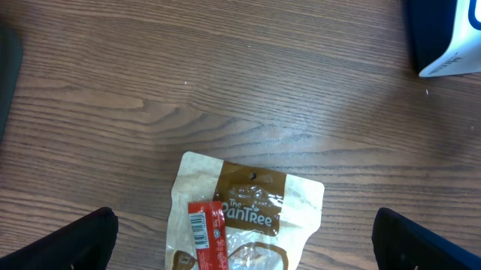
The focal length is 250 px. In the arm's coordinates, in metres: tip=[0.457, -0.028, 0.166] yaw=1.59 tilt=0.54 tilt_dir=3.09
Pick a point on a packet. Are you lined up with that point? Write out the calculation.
Packet: at (271, 199)
Where the gripper would land: (233, 181)
Error right in the picture ~ 0.039 m
Error up in the picture ~ -0.018 m
Picture right, in the arm's axes = (cos(yaw), sin(yaw)) = (cos(1.59), sin(1.59)) = (-0.019, 1.000)
Picture up, in the arm's axes = (-sin(yaw), cos(yaw)) = (-1.000, -0.019)
Move = error right * picture right + error up * picture up = 0.039 * (-0.019, 1.000) + (-0.018) * (-1.000, -0.019) = (0.017, 0.039) m
New position = tip + move = (0.457, -0.028) + (0.017, 0.039) = (0.474, 0.011) m
Distance to move = sqrt(0.017**2 + 0.039**2) = 0.043 m
Lined up (within 0.02 m)? 0.043 >= 0.02, so no
